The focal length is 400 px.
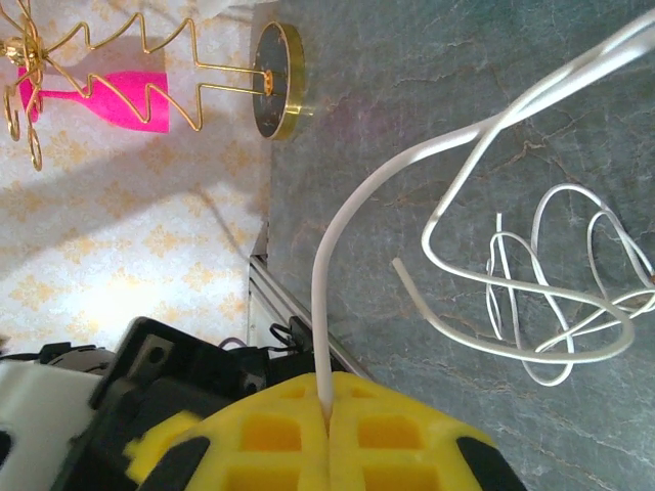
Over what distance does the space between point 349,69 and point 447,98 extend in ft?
0.490

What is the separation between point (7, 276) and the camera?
58.8cm

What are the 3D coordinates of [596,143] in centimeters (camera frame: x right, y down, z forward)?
(13.8, -5.1, 20.6)

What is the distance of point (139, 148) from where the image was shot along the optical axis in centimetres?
61.7

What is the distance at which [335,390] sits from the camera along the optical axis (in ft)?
0.260

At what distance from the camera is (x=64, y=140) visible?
569 millimetres

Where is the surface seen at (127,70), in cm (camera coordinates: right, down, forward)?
(-29.6, -24.9, 57.4)

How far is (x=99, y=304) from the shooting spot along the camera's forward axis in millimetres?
661

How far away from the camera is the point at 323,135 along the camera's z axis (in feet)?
1.532

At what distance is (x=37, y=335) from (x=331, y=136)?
0.568 m

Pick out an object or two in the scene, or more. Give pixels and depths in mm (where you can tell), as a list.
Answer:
- thin white looping cable (322,327)
- grey marbled desk (461,51): 279 mm

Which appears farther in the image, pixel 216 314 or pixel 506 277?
pixel 216 314

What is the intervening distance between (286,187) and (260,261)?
20.3 cm

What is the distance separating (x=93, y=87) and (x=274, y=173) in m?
0.263

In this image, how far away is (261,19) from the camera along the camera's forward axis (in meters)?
0.612

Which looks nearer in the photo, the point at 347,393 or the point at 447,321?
the point at 347,393

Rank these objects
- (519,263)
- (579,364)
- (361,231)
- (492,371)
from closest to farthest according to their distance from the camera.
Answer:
(579,364) < (519,263) < (492,371) < (361,231)

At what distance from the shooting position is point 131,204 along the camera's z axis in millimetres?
636
